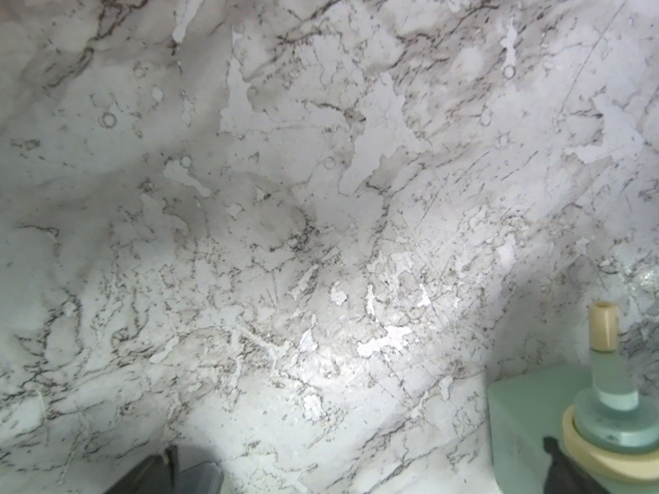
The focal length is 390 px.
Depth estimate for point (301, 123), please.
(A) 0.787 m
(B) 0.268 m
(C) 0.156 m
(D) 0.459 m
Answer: (C) 0.156 m
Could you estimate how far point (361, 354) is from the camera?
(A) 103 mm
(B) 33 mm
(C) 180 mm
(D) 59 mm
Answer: (C) 180 mm
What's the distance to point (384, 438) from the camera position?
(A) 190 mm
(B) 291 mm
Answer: (A) 190 mm
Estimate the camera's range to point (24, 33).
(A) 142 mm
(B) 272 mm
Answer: (A) 142 mm
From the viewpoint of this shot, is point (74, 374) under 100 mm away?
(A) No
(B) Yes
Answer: (A) No
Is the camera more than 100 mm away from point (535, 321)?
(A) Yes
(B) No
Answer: (A) Yes
